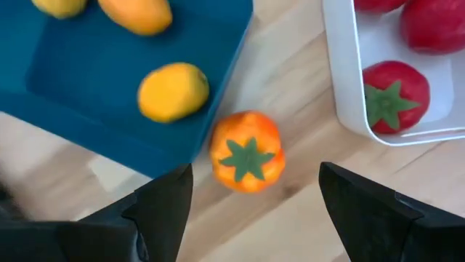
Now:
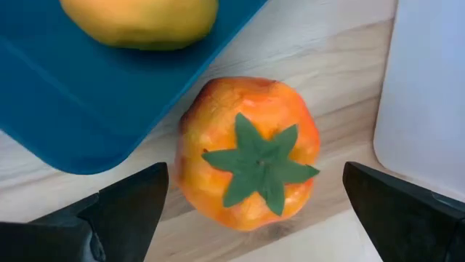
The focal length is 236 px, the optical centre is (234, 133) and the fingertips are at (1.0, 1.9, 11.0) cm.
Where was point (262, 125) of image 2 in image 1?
[239, 141]
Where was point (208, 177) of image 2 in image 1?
[225, 171]
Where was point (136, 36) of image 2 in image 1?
[175, 116]
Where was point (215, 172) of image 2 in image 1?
[227, 168]
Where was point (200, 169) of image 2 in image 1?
[220, 168]
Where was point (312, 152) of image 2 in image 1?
[270, 145]
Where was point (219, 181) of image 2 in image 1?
[230, 171]
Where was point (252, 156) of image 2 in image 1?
[241, 156]
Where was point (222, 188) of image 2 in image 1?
[232, 174]
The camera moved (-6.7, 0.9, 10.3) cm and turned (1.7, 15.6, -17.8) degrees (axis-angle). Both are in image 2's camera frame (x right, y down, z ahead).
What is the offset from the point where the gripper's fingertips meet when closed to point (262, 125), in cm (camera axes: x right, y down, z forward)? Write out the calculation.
Match in image 1: (239, 141)
Lens distortion: small
Without the rotation = (239, 141) rotated by (-1.7, -15.6, 17.8) degrees = (171, 139)
Shift in x = 171 - 262 = -91 px
Pixels from centre = 171 - 234 = -63 px
Depth = (focal length · move right - pixels from centre · move ahead) / shift = (236 · (-6.7) - (-63) · 10.3) / (-91) = (-1581.2 - (-648.9)) / (-91) = -932.3 / (-91) = 10.2 cm
Right of the camera = (x - centre x) · depth / focal length = (262 - 234) · 10.2 / 236 = 1.2 cm
Down from the camera = (y - centre y) · depth / focal length = (125 - 133) · 10.2 / 236 = -0.3 cm
Offset = (right, down, depth) - fingertips = (1.2, -0.3, 10.2) - (1.0, 1.9, 11.0) = (0.2, -2.2, -0.8) cm
If I closed now, would that point be between the fingertips? no
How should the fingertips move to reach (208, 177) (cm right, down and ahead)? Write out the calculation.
Match in image 1: (225, 171)
Lens distortion: small
Without the rotation = (225, 171) rotated by (-1.7, -15.6, 17.8) degrees = (146, 165)
Shift in x = 146 - 208 = -62 px
Pixels from centre = 146 - 234 = -88 px
Depth = (focal length · move right - pixels from centre · move ahead) / shift = (236 · (-6.7) - (-88) · 10.3) / (-62) = (-1581.2 - (-906.4)) / (-62) = -674.8 / (-62) = 10.9 cm
Right of the camera = (x - centre x) · depth / focal length = (208 - 234) · 10.9 / 236 = -1.2 cm
Down from the camera = (y - centre y) · depth / focal length = (177 - 133) · 10.9 / 236 = 2.0 cm
Offset = (right, down, depth) - fingertips = (-1.2, 2.0, 10.9) - (1.0, 1.9, 11.0) = (-2.2, 0.1, -0.1) cm
If I closed now, would that point be between the fingertips? maybe
